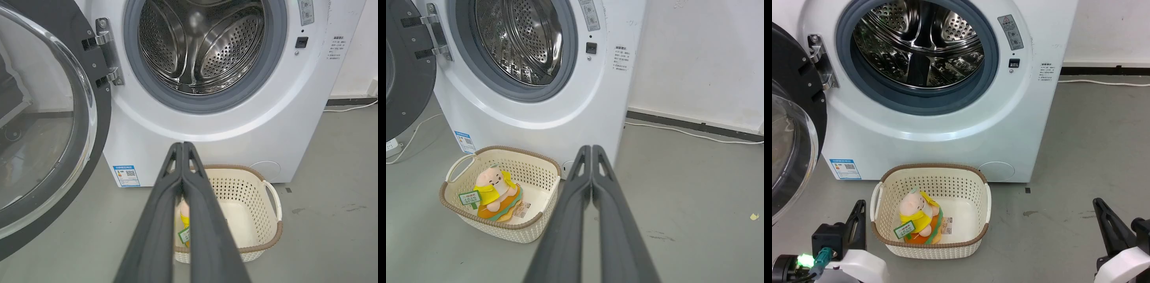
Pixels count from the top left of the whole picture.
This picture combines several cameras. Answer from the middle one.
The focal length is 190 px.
- distance camera to pixel 685,208: 646 mm.
- range to the cream perforated basket seen at 454,188: 562 mm.
- range the cream perforated basket seen at 454,188 to the white washing machine seen at 556,113: 358 mm.
- viewer distance to the plush toy seen at 496,190: 557 mm.
